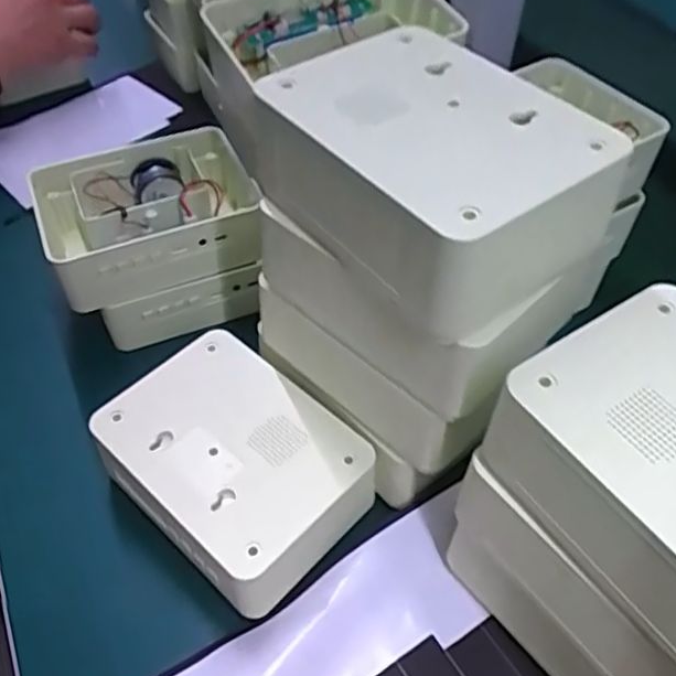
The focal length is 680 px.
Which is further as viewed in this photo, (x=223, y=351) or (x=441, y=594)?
(x=223, y=351)

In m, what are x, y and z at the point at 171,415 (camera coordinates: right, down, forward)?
(-0.095, 0.044, 0.388)

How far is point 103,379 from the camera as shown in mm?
488

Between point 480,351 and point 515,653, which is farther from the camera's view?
point 515,653

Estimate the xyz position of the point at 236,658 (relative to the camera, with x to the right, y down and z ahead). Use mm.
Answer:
(-53, 166, 354)

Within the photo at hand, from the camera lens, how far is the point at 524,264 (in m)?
0.272

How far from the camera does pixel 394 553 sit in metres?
0.385

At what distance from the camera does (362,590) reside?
1.222 feet

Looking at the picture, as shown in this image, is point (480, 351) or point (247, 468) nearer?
point (480, 351)

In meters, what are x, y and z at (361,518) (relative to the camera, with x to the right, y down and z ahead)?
(0.014, 0.108, 0.409)

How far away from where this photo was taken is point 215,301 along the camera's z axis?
490 mm

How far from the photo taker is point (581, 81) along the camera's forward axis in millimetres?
467

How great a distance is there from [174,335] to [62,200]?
121 millimetres

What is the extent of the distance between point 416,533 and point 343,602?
57 mm

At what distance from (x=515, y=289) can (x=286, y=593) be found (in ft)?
0.693

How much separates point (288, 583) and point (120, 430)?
12.7 centimetres

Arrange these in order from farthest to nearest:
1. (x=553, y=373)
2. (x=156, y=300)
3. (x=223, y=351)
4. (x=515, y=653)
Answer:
(x=156, y=300) > (x=223, y=351) > (x=515, y=653) > (x=553, y=373)

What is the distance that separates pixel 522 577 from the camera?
0.324 m

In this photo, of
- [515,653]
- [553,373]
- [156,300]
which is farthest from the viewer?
[156,300]

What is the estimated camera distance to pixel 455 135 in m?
0.289

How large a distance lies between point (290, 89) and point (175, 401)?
0.189 meters

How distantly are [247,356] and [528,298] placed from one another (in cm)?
18.8

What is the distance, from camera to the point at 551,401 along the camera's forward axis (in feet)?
0.861
